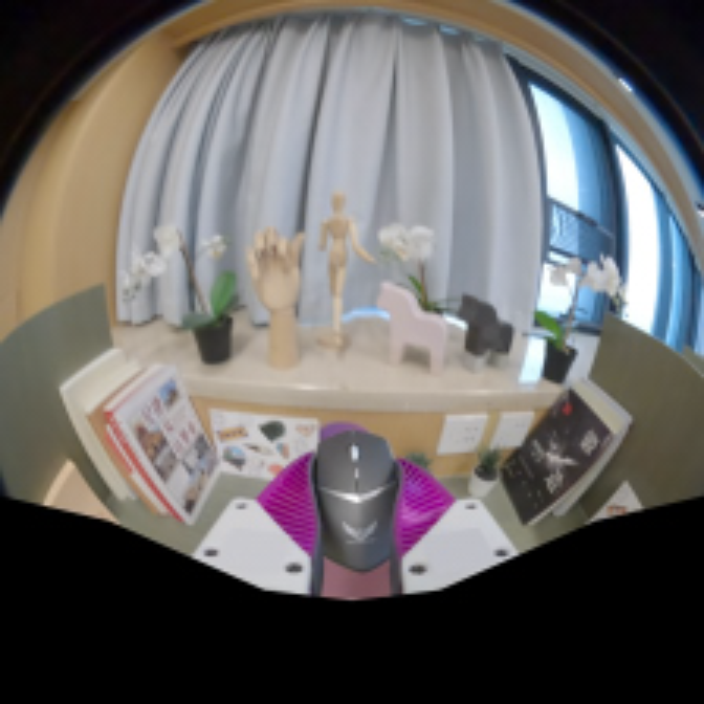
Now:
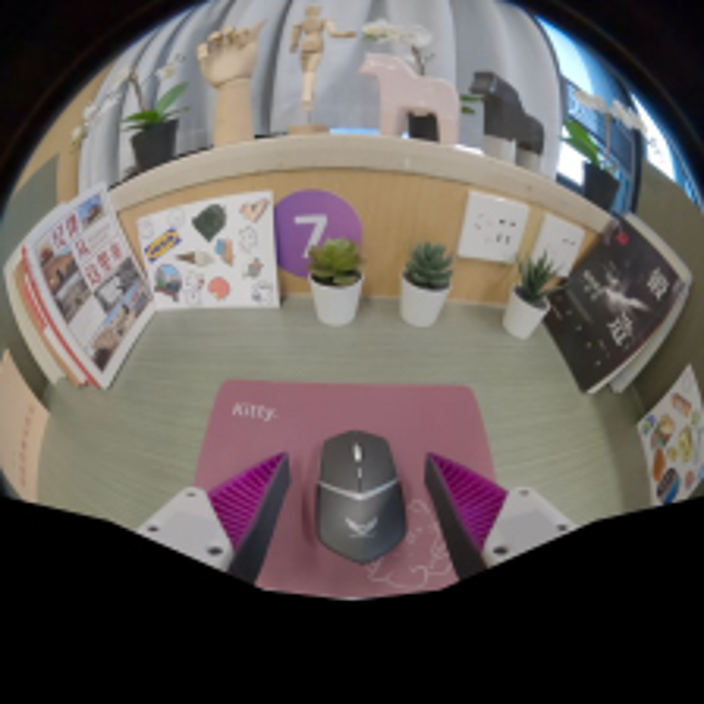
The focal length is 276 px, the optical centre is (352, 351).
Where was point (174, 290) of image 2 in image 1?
[239, 463]
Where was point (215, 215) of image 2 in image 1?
[277, 427]
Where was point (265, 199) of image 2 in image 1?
[313, 424]
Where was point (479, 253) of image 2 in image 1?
[451, 450]
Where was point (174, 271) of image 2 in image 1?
[240, 452]
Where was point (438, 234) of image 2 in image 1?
[424, 443]
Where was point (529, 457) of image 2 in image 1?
hidden
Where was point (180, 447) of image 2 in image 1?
hidden
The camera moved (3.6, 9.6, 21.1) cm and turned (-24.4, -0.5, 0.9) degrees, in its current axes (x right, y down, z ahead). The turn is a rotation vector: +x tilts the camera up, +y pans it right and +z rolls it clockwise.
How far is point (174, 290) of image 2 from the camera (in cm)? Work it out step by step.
Same point in image 1: (239, 463)
Lens distortion: too large to triangulate
Depth by eye ≈ 33.0 cm
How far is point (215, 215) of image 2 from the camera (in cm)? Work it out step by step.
Same point in image 1: (277, 427)
Lens distortion: too large to triangulate
Depth by eye ≈ 27.2 cm
